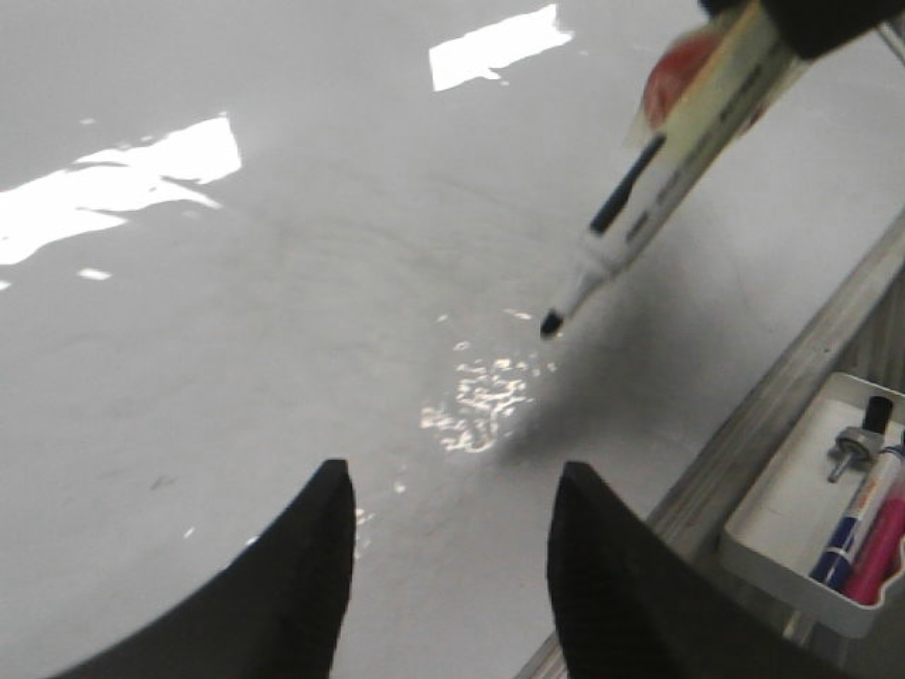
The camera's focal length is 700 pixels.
fingertip plane to the pen at (750, 64): 6.6 centimeters.
end effector line-up move for the pen at (750, 64): Right 6.7 centimeters; up 6.8 centimeters.
lens-to-blue marker at (830, 572) distance: 40.3 centimeters.
forward gap from fingertips along the gripper's pointing direction to the pink marker at (874, 562): 22.9 centimeters.
